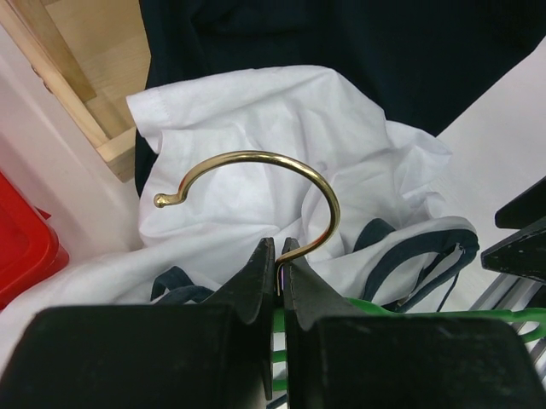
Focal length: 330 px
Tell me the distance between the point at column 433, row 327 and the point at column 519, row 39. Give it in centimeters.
~30.0 centimeters.
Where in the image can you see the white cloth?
column 281, row 112
